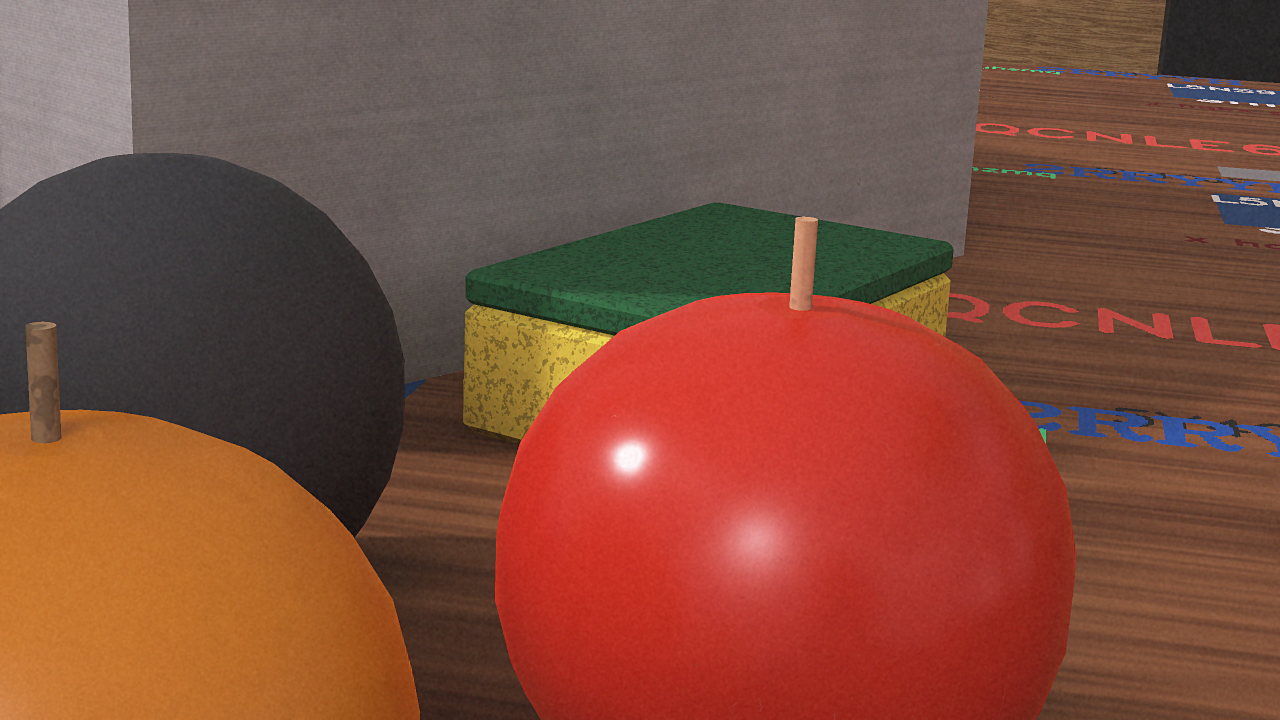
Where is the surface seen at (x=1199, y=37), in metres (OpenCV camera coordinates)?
(0.905, -0.522, 2.990)

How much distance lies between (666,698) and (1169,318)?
304mm

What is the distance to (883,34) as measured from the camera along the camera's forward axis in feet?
1.53

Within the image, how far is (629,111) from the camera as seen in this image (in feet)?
1.34

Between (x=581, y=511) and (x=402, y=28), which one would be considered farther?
(x=402, y=28)

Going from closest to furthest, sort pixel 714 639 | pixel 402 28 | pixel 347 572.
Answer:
pixel 347 572 → pixel 714 639 → pixel 402 28

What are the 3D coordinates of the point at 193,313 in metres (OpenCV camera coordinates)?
(-0.056, -0.006, 0.230)

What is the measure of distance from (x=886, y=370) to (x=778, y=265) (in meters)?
0.16

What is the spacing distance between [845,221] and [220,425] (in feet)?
0.89

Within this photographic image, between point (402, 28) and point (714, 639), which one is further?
point (402, 28)

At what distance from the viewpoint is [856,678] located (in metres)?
0.18

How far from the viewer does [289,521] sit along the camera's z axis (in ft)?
0.53

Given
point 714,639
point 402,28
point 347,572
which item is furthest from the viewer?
point 402,28

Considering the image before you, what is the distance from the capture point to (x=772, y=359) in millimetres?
195

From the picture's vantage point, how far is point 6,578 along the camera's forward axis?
0.14 meters

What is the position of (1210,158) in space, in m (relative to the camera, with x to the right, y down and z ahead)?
(0.215, -0.076, 0.695)

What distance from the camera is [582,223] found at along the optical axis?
1.331 feet

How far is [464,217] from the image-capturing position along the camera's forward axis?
38.0 cm

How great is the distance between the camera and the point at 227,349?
0.756ft

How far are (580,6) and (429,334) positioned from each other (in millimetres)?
77

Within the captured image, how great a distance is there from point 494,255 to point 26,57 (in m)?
0.10

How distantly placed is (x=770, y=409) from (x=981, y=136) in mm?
552
